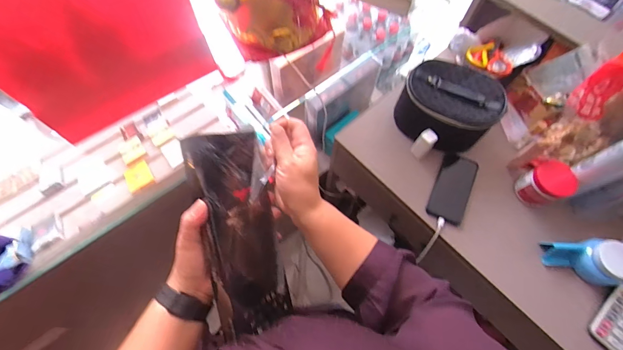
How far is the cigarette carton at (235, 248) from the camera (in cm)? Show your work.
Endpoints: (214, 133), (257, 333)
True size ≈ 25.8 cm
Size in the image = √((257 − 214)² + (333 − 133)²) = 205 px
Focal length ≈ 300 px
Depth = focal length × true size / size in the image = 300 × 25.8 / 205 = 37.8 cm
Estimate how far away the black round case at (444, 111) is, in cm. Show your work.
Endpoints: (403, 85), (498, 122)
True size ≈ 23.1 cm
Size in the image = √((498 − 403)² + (122 − 85)²) = 102 px
Depth = focal length × true size / size in the image = 300 × 23.1 / 102 = 67.9 cm
